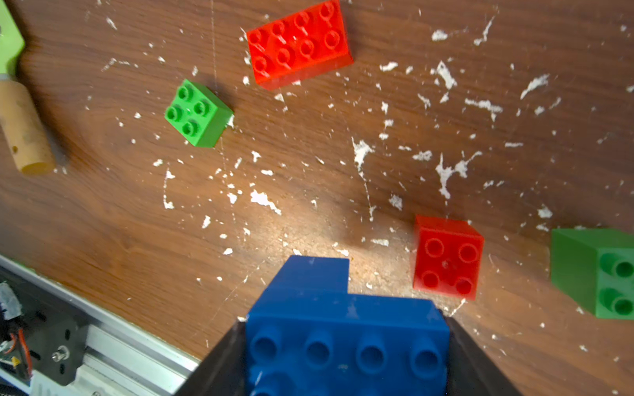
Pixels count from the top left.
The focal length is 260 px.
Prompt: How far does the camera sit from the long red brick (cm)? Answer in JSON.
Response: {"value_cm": 16.3}

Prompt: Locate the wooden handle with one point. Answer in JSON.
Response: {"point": [22, 128]}

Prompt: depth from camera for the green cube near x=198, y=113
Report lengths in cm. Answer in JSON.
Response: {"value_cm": 18.7}

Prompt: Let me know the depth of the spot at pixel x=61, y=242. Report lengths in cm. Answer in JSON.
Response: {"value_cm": 27.3}

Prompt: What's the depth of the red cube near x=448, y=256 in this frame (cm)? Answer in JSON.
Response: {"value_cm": 13.2}

